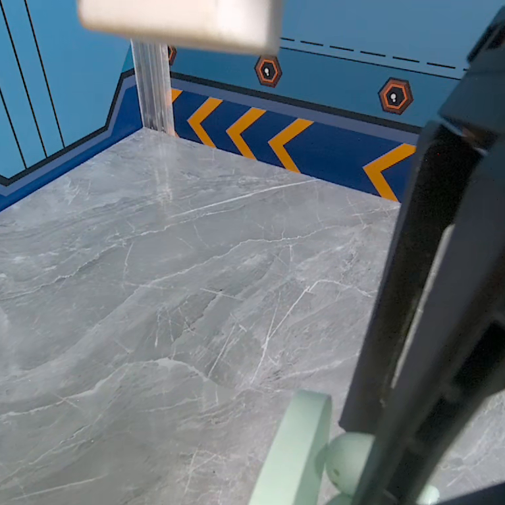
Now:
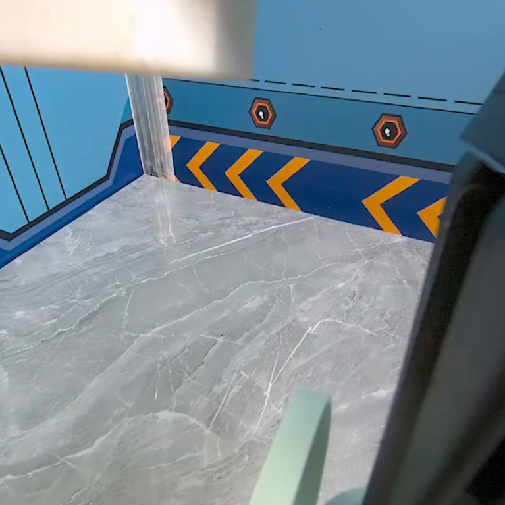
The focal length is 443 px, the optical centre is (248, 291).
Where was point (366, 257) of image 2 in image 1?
[365, 222]
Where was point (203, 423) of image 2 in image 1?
[202, 371]
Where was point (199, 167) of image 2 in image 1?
[200, 123]
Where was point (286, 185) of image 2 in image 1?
[287, 146]
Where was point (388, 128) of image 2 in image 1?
[395, 93]
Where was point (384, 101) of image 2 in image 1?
[392, 64]
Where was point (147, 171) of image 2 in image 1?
[147, 124]
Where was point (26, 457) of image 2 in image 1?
[28, 396]
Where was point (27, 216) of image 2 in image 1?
[25, 162]
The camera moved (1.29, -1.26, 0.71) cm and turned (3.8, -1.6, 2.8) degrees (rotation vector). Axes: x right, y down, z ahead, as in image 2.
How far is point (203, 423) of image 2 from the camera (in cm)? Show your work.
Match in image 1: (202, 371)
Lens distortion: small, but non-square pixels can throw off triangulation
Depth ≈ 39.6 cm
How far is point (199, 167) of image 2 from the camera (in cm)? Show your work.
Match in image 1: (200, 123)
Lens distortion: small, but non-square pixels can throw off triangulation
Depth ≈ 80.7 cm
